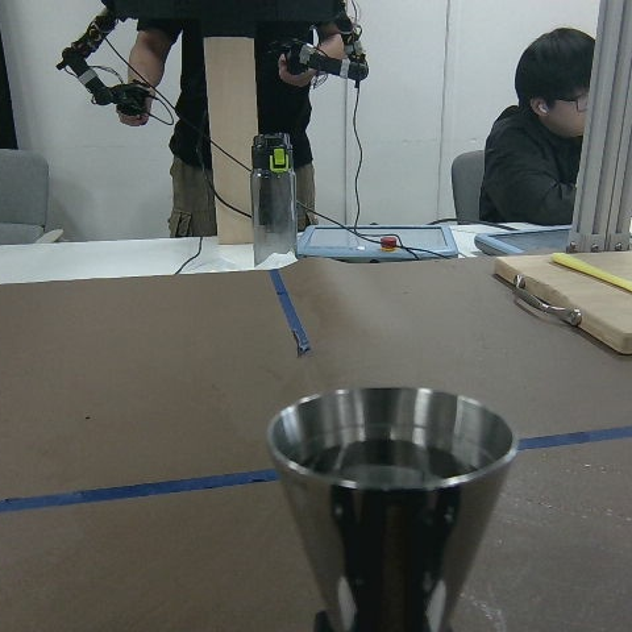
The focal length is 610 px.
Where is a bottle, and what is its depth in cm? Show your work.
Pixel: (273, 190)
Edge pixels: (273, 134), (273, 253)
Size in pixels = 253 − 134 = 119 px
Physical size ≈ 17.4 cm
Depth = focal length × physical size / size in pixels = 610 × 17.4 / 119 = 89.2 cm
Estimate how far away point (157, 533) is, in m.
0.27
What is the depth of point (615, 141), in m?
0.69
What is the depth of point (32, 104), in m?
2.27
